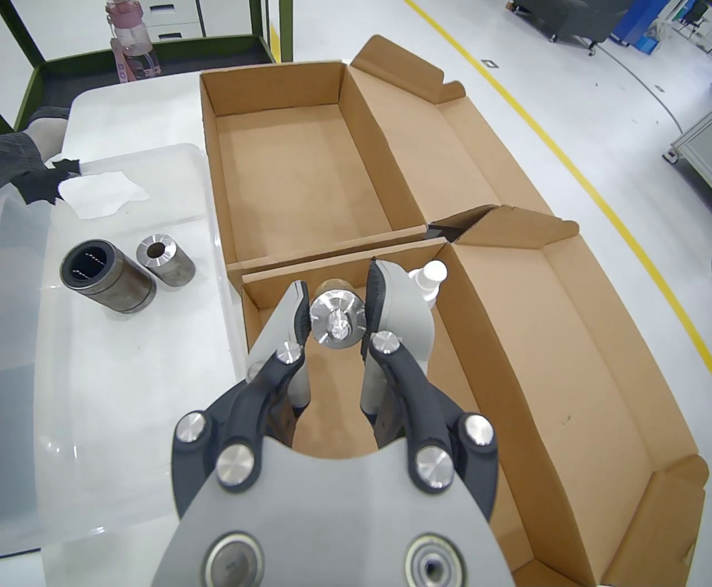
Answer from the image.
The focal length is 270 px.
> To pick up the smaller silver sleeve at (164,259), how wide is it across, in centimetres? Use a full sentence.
The estimated width of the smaller silver sleeve at (164,259) is 3.6 cm.
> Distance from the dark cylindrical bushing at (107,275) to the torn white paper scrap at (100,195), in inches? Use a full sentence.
Between the torn white paper scrap at (100,195) and the dark cylindrical bushing at (107,275), the distance is 4.1 in.
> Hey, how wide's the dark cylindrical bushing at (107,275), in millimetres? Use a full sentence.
The span of the dark cylindrical bushing at (107,275) from edge to edge is 52 mm.
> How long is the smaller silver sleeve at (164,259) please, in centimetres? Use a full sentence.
The span of the smaller silver sleeve at (164,259) along its longest direction is 6.1 cm.
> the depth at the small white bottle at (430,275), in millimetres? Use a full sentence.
The small white bottle at (430,275) lies at roughly 175 mm from the camera.
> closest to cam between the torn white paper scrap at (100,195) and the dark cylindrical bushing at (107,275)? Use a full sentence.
From the camera's viewpoint, the closer of the torn white paper scrap at (100,195) and the dark cylindrical bushing at (107,275) is the dark cylindrical bushing.
